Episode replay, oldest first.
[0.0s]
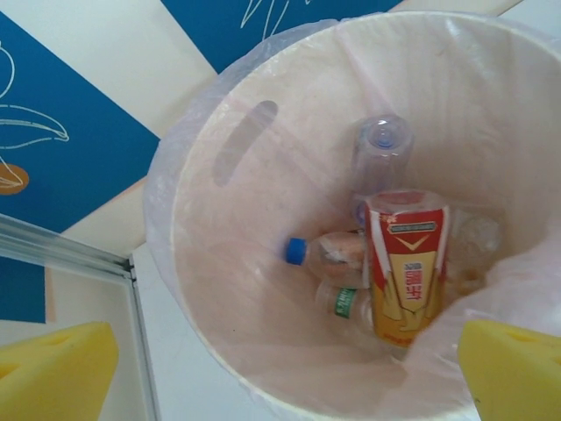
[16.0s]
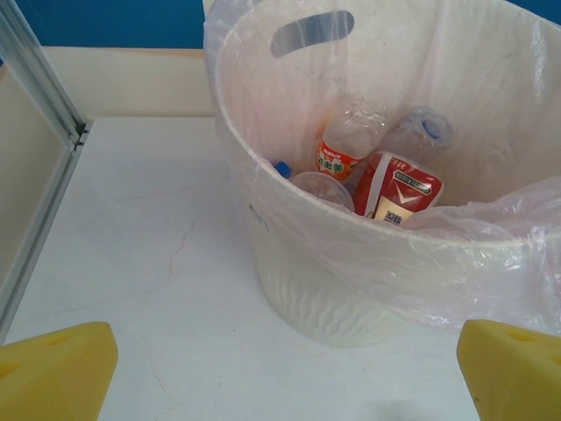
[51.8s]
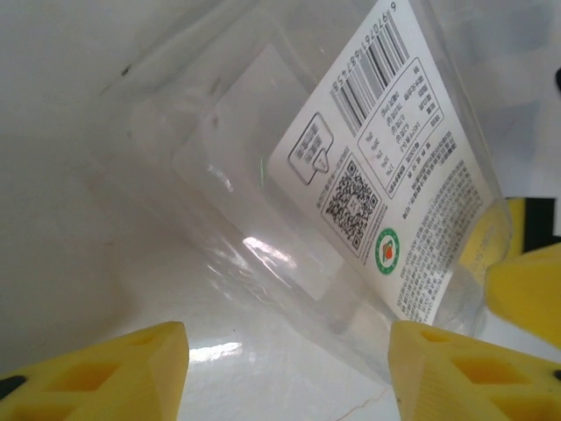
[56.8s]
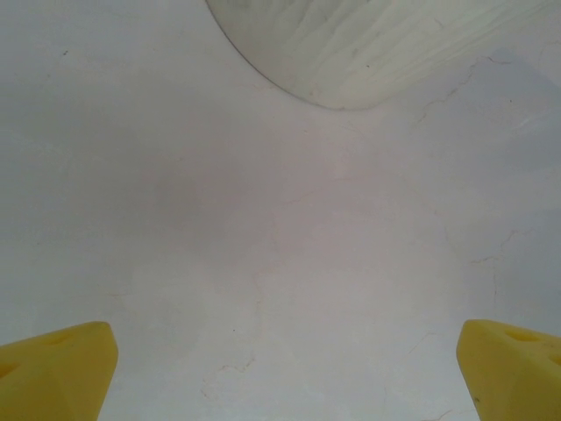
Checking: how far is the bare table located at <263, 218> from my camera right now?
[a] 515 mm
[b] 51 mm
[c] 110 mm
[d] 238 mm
d
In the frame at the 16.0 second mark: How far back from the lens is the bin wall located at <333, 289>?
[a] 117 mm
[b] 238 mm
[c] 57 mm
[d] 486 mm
b
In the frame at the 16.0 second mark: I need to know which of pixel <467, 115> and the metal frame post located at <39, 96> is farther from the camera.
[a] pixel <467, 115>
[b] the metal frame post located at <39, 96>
b
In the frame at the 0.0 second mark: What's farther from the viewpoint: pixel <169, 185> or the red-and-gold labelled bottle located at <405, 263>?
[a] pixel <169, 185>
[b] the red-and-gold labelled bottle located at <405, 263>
b
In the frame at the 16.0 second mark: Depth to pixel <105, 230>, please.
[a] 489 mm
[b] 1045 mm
a
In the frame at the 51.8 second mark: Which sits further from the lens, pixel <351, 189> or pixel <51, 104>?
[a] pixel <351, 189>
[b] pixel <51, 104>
a
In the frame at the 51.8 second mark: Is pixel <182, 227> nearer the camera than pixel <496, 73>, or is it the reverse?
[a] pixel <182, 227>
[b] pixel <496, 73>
a
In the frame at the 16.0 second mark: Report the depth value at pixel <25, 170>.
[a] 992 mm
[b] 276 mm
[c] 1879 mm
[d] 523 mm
d
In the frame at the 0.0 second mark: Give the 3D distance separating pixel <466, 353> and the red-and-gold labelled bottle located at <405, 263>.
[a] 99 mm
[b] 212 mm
b
